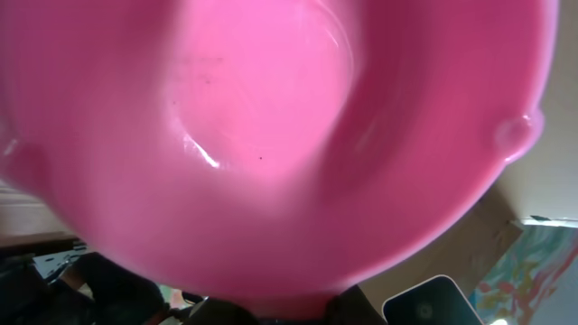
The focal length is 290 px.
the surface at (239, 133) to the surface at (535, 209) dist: 37.2 inches
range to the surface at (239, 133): 3.5 inches
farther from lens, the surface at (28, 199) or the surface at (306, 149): the surface at (28, 199)
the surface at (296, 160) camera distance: 3.4 inches
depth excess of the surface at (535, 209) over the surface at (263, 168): 26.4 inches
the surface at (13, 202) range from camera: 14.1 inches
